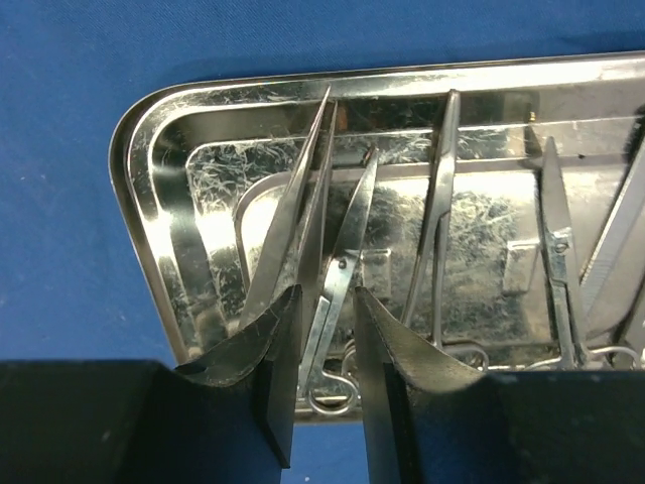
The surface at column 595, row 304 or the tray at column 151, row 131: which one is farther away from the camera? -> the surface at column 595, row 304
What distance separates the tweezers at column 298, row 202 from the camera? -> 14.7 cm
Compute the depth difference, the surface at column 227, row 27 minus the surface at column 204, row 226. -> -3.3 cm
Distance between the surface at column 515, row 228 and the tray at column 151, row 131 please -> 13.7 cm
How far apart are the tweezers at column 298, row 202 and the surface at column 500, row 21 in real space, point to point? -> 8.6 cm
